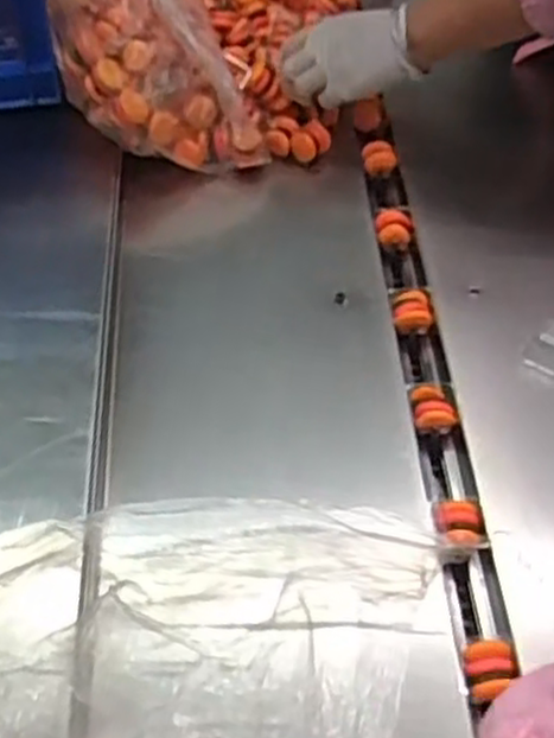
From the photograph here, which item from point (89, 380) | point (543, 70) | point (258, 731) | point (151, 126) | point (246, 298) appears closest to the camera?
point (258, 731)

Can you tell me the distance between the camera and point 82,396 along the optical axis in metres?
0.660

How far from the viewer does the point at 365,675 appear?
21.57 inches

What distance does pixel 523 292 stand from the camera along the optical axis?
0.773 meters

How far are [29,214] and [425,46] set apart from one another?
15.50 inches

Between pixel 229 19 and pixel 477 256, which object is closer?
pixel 477 256

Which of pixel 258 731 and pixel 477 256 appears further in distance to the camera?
pixel 477 256

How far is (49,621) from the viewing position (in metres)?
0.540

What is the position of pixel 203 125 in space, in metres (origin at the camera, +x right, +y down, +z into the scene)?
(-0.069, -0.226, 0.831)

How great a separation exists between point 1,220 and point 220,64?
0.815 feet

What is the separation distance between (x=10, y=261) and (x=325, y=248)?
27.6 centimetres

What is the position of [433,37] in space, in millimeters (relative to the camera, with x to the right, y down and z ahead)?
(137, -292, 806)

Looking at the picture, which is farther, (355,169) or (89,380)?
(355,169)

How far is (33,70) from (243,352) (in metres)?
0.366

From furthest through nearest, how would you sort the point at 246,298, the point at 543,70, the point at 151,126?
1. the point at 543,70
2. the point at 151,126
3. the point at 246,298

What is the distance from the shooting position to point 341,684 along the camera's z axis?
54.7cm

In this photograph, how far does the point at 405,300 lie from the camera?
29.12 inches

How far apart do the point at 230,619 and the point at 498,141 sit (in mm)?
598

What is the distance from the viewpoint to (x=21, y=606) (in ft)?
1.785

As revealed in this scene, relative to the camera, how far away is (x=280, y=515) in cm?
58.3

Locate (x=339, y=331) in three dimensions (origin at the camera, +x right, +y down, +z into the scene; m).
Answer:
(0.050, -0.030, 0.725)

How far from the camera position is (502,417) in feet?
2.864
